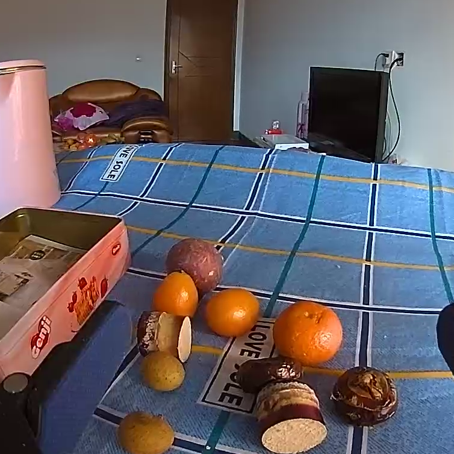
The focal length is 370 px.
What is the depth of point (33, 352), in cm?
18.2
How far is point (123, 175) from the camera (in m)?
0.53
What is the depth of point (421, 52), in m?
1.54
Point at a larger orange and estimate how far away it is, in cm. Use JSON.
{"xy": [307, 333], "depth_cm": 22.3}
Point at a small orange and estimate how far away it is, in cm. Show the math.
Pixel: (230, 310)
Edge pixels: (205, 312), (259, 312)
Size in the image = 259 - 205 = 54 px
Real size: about 3.9 cm
Distance = focal length * real size / size in the image = 370 * 3.9 / 54 = 26.7 cm
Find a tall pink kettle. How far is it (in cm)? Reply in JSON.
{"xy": [9, 93], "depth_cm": 37.2}
